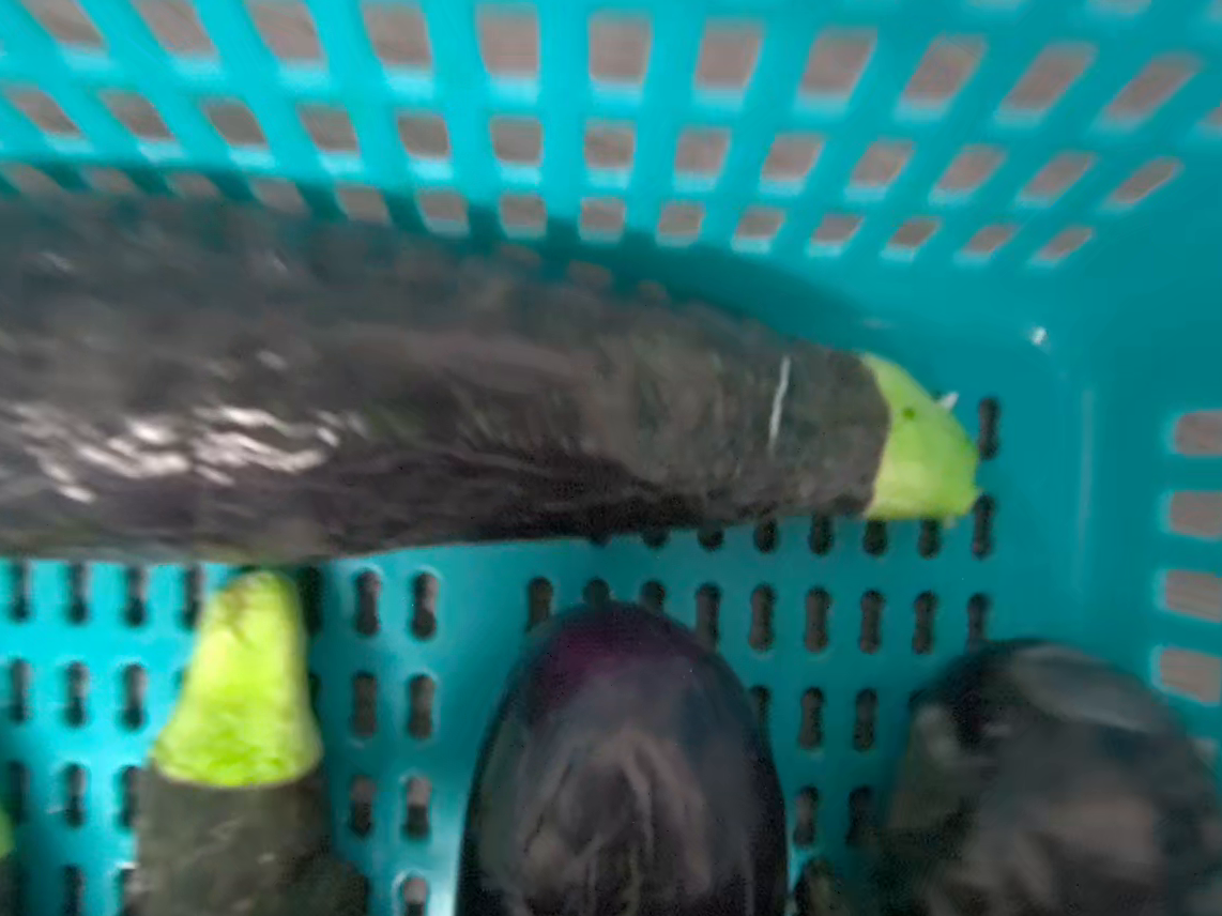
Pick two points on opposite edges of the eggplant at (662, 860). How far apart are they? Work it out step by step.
True size ~ 3.8 cm
Opposite edges: (461, 857), (786, 863)
Size in pixels = sqrt((786 - 461)**2 + (863 - 857)**2) = 325 px
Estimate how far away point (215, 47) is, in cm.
7.0
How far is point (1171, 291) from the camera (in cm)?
9.9
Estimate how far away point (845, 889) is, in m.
0.09
